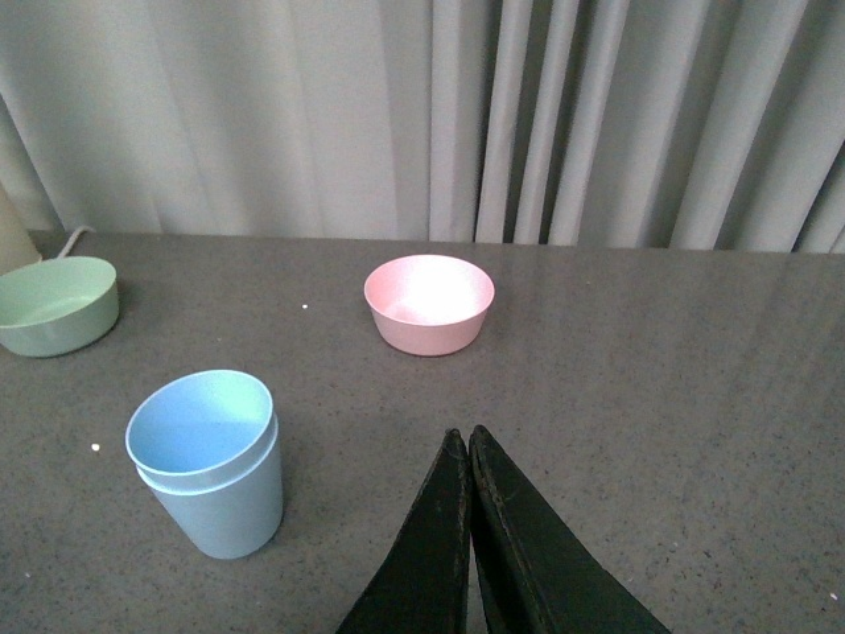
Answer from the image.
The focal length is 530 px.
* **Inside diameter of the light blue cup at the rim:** 0.072 m
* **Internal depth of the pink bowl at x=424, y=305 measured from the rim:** 0.046 m
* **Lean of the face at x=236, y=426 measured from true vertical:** 21°
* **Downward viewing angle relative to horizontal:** 34°
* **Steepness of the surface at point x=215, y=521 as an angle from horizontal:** 82°
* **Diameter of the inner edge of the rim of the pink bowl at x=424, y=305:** 0.114 m
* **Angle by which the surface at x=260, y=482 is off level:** 84°
